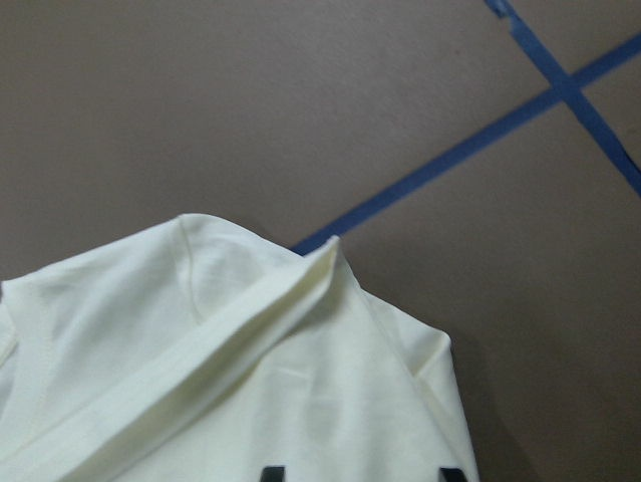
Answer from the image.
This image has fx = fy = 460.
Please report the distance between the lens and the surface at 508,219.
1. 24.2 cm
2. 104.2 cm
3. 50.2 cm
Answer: 1
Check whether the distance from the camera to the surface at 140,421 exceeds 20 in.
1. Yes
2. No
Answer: 2
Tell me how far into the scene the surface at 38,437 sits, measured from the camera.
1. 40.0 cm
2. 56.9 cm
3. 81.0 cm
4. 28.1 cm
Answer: 4
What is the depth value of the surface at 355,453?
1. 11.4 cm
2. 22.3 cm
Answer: 2
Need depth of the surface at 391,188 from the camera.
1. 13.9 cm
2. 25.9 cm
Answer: 2
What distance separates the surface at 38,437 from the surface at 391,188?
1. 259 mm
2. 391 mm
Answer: 1
